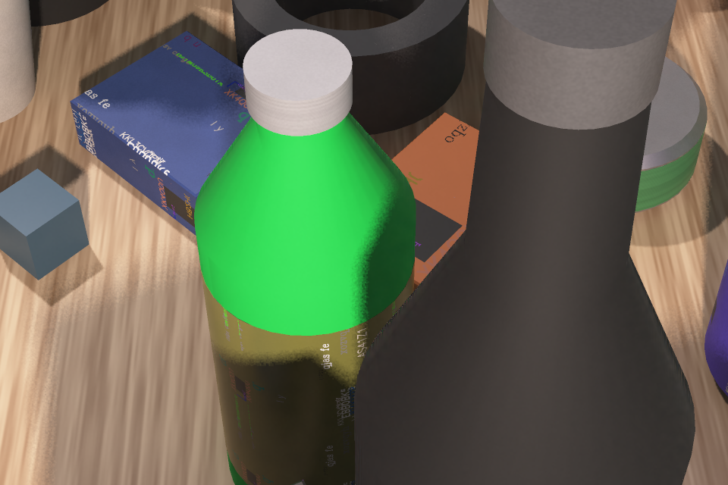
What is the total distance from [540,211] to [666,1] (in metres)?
0.043

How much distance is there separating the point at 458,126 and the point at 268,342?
211 mm

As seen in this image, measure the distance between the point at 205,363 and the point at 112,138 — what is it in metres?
0.117

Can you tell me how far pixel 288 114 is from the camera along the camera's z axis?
0.367 meters

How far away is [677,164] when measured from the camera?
0.581 metres

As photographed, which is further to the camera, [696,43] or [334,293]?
[696,43]

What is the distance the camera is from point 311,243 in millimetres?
389

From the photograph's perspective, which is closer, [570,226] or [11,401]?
[570,226]

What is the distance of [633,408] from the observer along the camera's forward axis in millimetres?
273

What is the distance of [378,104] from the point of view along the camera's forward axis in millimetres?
619

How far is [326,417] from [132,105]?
0.725 ft

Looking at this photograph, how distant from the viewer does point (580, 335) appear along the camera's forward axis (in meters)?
0.259

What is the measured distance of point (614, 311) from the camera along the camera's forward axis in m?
0.262

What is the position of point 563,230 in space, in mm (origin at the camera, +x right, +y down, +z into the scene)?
(35, -2, 240)

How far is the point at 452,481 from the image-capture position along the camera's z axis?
0.278m

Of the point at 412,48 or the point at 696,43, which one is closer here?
the point at 412,48

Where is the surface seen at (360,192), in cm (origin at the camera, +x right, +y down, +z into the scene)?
(-0.1, -1.4, 39.1)
